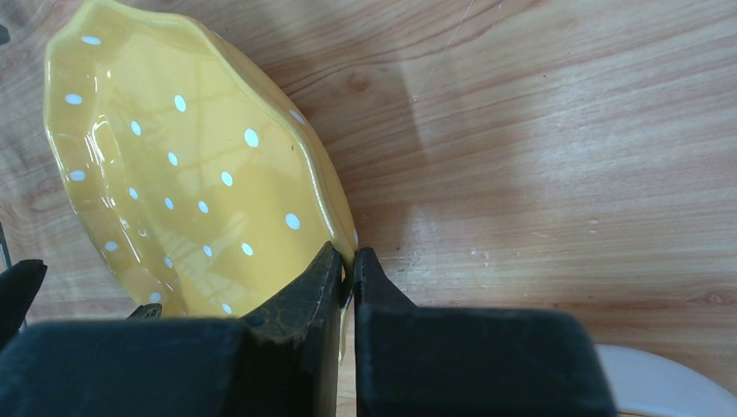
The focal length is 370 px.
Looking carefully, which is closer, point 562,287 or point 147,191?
point 562,287

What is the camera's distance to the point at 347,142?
0.17 m

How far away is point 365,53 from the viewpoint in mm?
149

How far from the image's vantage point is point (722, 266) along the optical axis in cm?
13.4

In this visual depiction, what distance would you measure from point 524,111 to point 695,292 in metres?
0.10

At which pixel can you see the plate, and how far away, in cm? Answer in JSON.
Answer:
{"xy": [191, 174], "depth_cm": 17.9}

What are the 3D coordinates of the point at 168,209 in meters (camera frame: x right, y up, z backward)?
(-0.107, -0.002, -0.202)

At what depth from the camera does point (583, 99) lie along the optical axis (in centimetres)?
12.9

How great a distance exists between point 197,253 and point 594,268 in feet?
0.64

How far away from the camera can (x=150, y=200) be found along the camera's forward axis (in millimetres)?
206

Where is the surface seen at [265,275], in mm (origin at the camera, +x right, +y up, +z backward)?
(-49, -35, -186)

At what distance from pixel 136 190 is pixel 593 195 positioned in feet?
0.74

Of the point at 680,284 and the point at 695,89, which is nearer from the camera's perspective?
the point at 695,89

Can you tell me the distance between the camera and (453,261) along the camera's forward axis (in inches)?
6.74

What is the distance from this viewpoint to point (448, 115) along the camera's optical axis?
0.483ft

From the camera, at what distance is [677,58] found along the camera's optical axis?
11.6 cm

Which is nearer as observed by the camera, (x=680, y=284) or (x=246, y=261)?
(x=680, y=284)

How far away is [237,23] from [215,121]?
0.04 meters
